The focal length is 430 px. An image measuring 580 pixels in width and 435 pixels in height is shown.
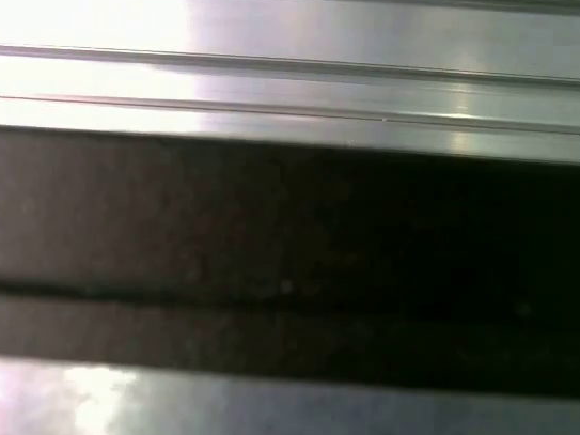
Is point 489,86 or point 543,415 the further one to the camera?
point 489,86

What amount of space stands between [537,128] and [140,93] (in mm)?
191

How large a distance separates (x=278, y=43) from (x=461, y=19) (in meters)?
0.088

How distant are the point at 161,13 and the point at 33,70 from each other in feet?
0.223

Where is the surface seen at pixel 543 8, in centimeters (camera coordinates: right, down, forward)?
(12.0, -10.0, 19.9)

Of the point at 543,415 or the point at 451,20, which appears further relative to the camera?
the point at 451,20

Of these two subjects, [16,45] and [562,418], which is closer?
[562,418]

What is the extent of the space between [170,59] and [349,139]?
0.094m

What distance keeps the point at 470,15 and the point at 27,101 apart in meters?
0.217

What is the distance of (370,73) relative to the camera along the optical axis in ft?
0.662

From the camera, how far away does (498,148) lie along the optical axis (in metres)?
0.199

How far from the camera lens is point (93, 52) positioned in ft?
0.670

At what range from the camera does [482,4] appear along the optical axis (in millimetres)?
200

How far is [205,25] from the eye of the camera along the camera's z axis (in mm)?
203

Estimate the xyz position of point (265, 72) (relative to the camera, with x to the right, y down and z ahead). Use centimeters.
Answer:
(-1.2, -6.9, 20.3)

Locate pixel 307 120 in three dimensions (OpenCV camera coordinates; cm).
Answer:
(0.8, -4.6, 20.3)

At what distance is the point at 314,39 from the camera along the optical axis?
20.2cm

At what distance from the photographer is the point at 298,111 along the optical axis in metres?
0.203

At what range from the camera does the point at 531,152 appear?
19.8 centimetres

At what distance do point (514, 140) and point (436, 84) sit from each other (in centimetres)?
4.6

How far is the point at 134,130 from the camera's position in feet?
0.667
